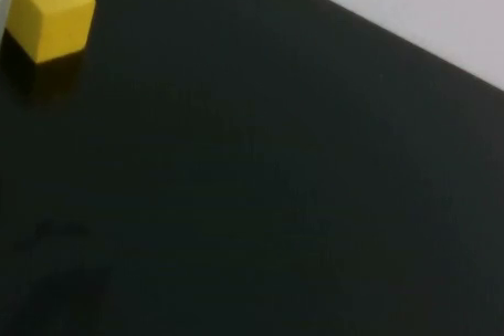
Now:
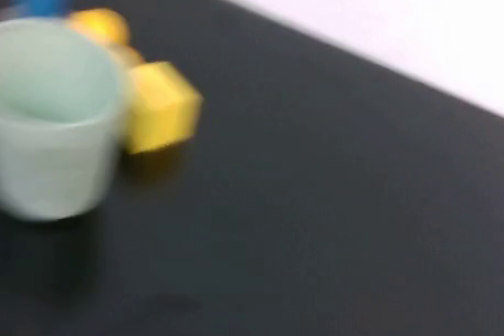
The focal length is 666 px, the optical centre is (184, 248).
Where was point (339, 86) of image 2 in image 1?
[252, 5]
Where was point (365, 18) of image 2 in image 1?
out of view
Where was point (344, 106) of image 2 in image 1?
[256, 26]
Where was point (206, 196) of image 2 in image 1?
[106, 114]
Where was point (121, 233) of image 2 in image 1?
[9, 151]
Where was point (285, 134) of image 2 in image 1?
[194, 52]
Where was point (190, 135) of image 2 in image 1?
[90, 47]
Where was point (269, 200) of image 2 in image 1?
[174, 121]
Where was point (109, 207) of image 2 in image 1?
out of view
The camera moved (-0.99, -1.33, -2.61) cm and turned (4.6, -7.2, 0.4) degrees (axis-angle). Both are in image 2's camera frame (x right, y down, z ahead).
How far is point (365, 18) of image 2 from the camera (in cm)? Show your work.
Same point in image 1: out of view, so can't triangulate
Depth ≈ 56.2 cm
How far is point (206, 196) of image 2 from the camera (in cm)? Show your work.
Same point in image 1: (106, 114)
Lens distortion: small
Without the rotation = (106, 114) rotated by (-4.6, 7.2, -0.4) degrees = (190, 170)
Disparity in y = 170 − 196 = -26 px
Pixels from centre = 170 − 248 = -78 px
Depth = (focal length × move down − pixels from centre × move ahead) ÷ disparity = (666 × (-1.33) − (-78) × (-2.61)) ÷ (-26) = (-885.78 − 203.58) ÷ (-26) = -1089.36 ÷ (-26) = 41.9 cm
